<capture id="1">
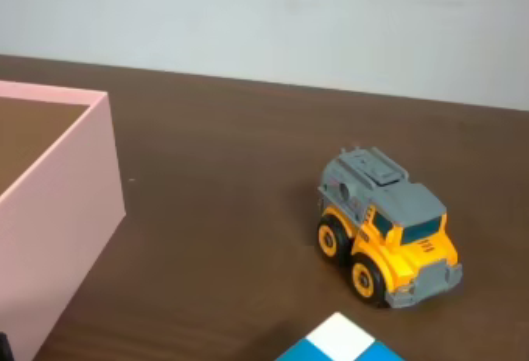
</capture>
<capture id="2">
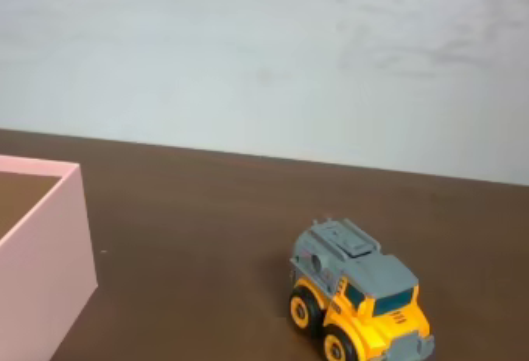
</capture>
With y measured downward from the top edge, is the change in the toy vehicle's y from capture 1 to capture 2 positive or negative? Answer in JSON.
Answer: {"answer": "positive"}
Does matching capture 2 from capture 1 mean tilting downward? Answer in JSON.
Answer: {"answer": "no"}
